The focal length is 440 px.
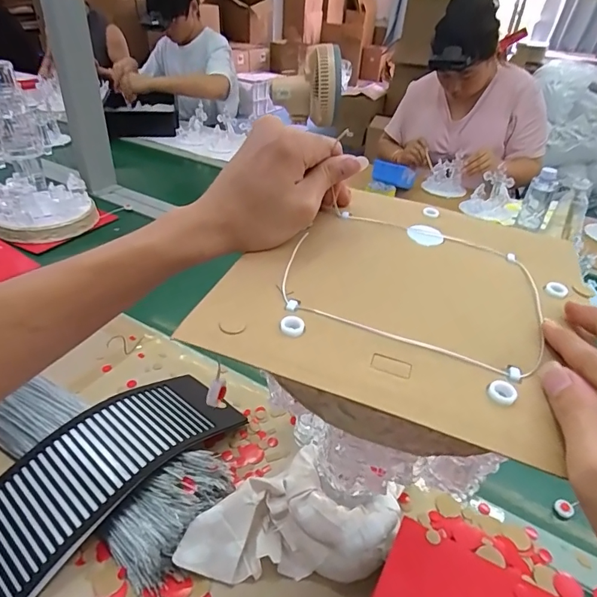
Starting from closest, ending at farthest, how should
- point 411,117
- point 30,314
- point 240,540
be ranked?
1. point 30,314
2. point 240,540
3. point 411,117

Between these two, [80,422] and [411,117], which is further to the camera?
[411,117]

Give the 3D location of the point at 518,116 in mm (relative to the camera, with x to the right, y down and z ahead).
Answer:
(659, -545, 1316)

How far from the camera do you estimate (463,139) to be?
1.40 meters

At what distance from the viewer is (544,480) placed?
1.772 feet

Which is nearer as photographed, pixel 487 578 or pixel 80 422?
pixel 487 578

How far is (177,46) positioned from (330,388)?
2025 millimetres

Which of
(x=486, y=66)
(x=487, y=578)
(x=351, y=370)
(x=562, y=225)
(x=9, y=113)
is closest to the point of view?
(x=351, y=370)

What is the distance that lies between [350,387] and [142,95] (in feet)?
6.15

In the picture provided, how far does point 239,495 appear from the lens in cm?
47.3

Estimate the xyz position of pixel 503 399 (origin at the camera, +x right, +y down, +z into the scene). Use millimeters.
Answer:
(99, 49, 212)

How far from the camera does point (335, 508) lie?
17.29 inches

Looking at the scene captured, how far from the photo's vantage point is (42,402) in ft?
1.78

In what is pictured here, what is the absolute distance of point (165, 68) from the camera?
1981 millimetres

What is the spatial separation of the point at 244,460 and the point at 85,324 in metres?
0.33

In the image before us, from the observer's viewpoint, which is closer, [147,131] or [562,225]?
[562,225]

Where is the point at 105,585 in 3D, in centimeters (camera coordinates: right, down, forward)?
(-18.6, 27.7, 42.3)

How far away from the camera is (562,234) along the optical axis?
3.340 ft

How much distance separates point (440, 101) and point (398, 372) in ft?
4.82

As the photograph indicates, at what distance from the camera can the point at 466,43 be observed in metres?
1.18

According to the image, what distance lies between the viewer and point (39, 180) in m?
0.98

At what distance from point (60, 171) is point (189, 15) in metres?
0.80

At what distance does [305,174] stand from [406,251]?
9.0cm
